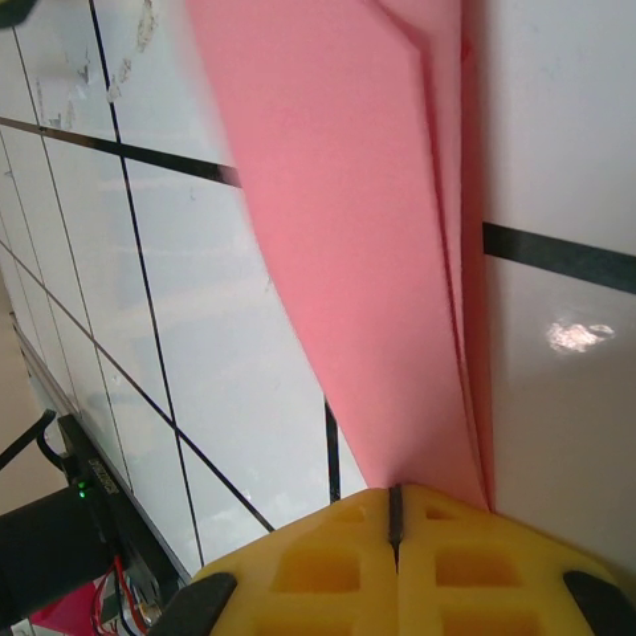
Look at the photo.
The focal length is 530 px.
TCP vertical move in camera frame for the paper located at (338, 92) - Up.
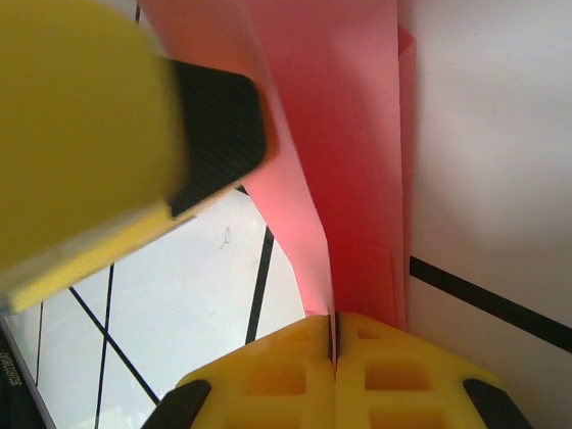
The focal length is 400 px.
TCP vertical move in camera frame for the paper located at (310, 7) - Up.
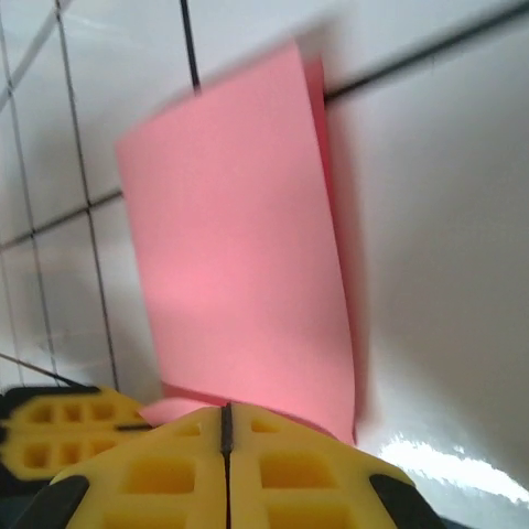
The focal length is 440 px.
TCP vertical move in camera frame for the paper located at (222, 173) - Up.
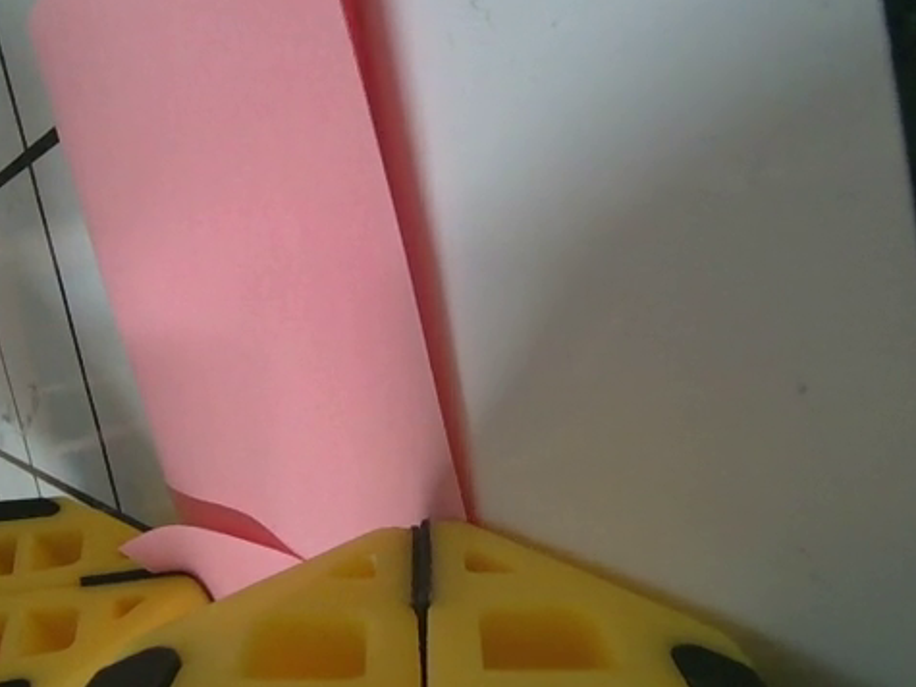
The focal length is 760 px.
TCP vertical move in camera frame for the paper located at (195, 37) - Up.
